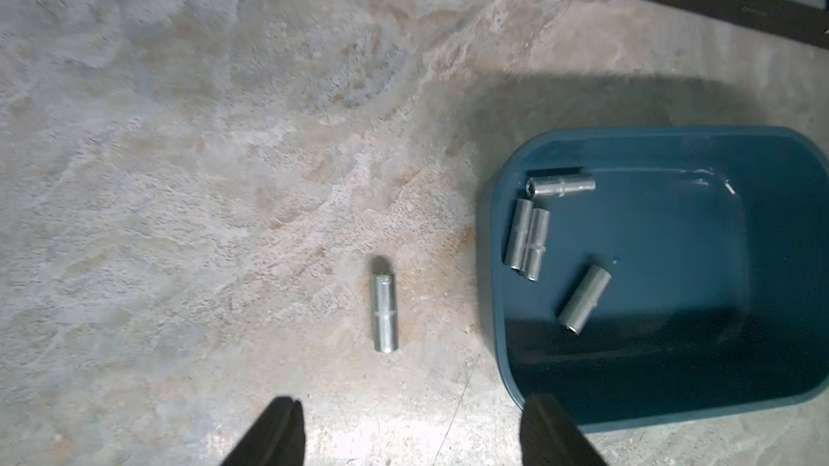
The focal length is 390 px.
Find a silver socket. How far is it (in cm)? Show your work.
Position in the image: (580, 305)
Edges: (567, 327), (604, 268)
Size in pixels = √((604 − 567)² + (327 − 268)²) = 70 px
Physical size ≈ 4.8 cm
Distance from the camera = focal length × physical size / size in pixels = 390 × 4.8 / 70 = 26.7 cm
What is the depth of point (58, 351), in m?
0.240
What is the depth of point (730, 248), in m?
0.315
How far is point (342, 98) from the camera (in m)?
0.275
